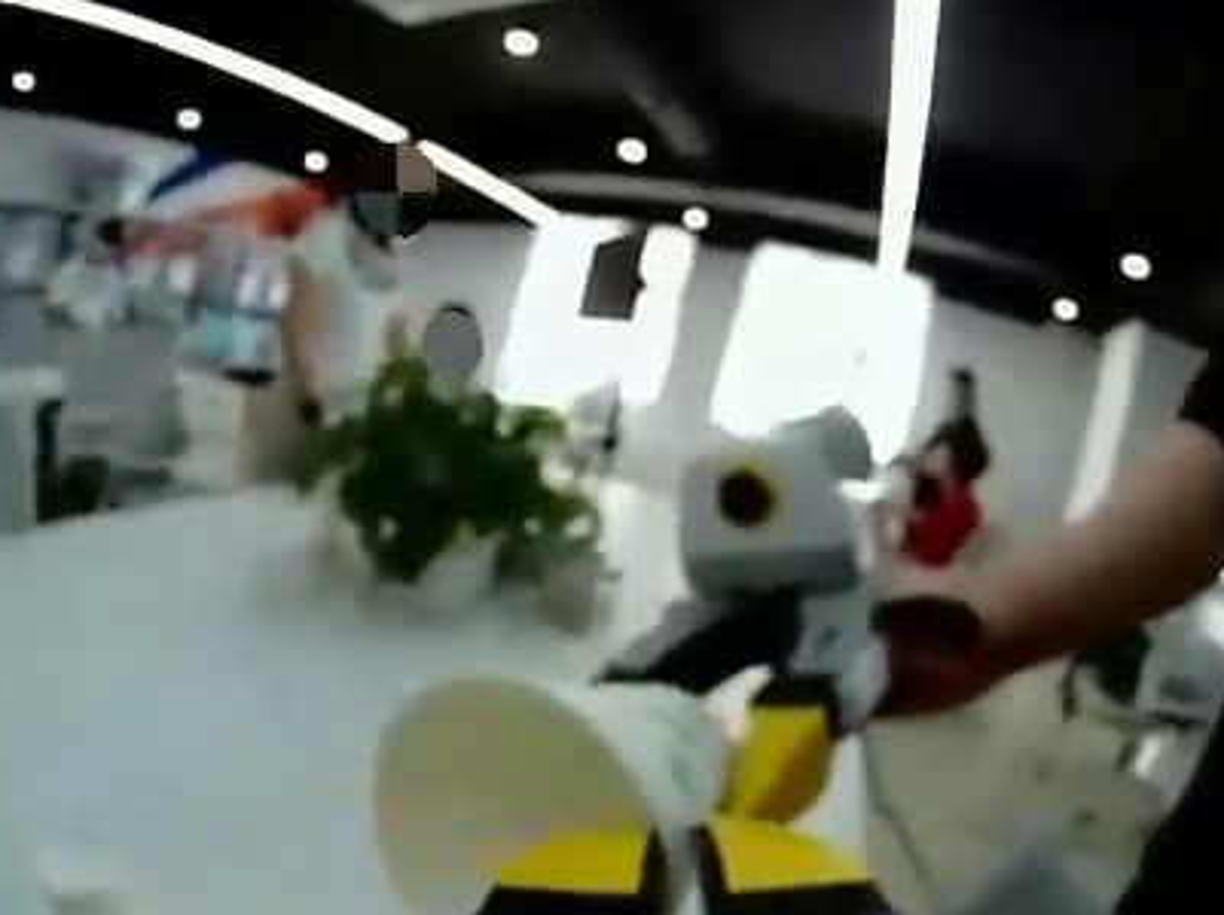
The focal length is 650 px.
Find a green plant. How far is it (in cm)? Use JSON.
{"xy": [431, 468], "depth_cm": 69.6}
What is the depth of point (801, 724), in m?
0.181
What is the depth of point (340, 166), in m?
4.563
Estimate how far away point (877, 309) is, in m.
4.881
